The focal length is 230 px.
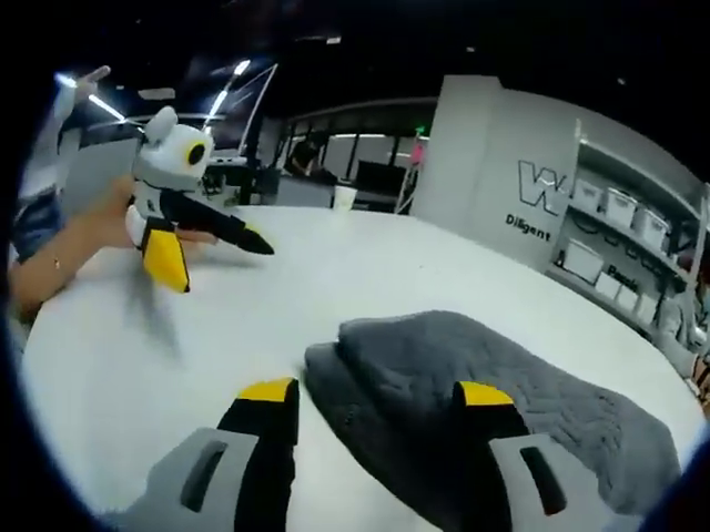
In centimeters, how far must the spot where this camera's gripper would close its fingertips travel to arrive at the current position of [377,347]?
1.6

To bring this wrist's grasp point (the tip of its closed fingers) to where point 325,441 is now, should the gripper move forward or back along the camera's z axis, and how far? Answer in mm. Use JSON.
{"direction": "back", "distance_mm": 26}

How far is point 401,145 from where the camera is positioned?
3.177 metres

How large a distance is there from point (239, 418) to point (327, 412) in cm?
6.4

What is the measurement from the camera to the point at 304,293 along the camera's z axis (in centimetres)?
24.2

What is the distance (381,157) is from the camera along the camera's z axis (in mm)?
3453

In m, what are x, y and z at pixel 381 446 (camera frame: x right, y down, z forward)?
(0.008, 0.089, 0.098)

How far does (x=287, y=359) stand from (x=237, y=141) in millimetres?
496

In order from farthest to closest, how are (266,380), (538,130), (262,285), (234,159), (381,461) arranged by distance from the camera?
(538,130), (234,159), (262,285), (266,380), (381,461)

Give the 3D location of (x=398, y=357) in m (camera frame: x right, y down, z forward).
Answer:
(0.020, 0.049, 0.133)

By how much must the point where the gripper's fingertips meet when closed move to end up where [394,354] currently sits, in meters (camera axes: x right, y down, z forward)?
(0.006, -0.008, 0.008)

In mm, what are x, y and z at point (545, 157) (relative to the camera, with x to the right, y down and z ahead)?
(1842, -1205, 1666)

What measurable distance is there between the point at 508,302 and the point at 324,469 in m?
0.377

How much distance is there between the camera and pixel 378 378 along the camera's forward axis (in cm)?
12.3

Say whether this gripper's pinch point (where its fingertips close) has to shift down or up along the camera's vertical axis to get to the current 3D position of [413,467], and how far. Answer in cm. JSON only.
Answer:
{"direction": "down", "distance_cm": 4.1}

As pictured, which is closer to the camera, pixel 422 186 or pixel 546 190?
pixel 546 190

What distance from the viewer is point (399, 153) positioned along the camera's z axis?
10.573 ft

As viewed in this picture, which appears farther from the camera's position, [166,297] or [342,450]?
[166,297]

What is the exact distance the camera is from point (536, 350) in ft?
0.727

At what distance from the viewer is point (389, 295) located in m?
0.281

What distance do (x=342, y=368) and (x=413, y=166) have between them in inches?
105.03

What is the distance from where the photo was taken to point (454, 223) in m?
2.408

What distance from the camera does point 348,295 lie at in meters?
0.259

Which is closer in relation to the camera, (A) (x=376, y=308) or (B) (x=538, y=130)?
(A) (x=376, y=308)

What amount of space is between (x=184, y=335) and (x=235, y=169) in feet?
1.479

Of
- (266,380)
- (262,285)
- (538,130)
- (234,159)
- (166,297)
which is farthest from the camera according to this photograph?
(538,130)

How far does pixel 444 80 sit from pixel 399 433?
3270 millimetres
